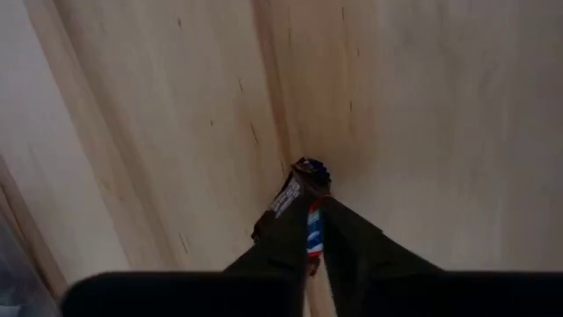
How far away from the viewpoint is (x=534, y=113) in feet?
0.360

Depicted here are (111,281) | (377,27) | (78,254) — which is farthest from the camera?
(78,254)

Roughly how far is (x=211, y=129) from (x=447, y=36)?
0.099 m

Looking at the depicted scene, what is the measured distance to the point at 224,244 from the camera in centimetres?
14.1

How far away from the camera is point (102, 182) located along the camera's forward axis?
0.137 meters

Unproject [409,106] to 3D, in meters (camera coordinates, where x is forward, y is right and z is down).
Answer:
(0.113, 0.050, -0.022)

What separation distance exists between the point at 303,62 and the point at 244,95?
2.7 cm

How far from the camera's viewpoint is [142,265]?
0.150 m

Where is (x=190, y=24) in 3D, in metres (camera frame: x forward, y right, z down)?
(0.111, -0.037, -0.054)

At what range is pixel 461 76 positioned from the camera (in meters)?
0.108

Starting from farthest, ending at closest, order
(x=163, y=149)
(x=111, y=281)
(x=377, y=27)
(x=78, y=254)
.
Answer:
(x=78, y=254)
(x=163, y=149)
(x=377, y=27)
(x=111, y=281)

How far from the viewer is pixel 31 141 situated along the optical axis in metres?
0.134

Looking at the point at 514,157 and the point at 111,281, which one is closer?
the point at 111,281

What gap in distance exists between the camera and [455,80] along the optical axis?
109 millimetres

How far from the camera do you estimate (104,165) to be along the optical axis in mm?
134

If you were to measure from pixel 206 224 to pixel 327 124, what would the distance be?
75 millimetres

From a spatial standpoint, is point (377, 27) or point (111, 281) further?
point (377, 27)

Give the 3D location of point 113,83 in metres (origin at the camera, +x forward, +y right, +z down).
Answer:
(0.121, -0.073, -0.033)

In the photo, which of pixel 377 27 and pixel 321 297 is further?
pixel 321 297

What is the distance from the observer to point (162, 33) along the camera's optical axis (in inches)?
4.46

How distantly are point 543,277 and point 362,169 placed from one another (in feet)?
0.294

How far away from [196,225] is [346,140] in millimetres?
82

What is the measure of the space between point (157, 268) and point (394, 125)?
13.7 centimetres
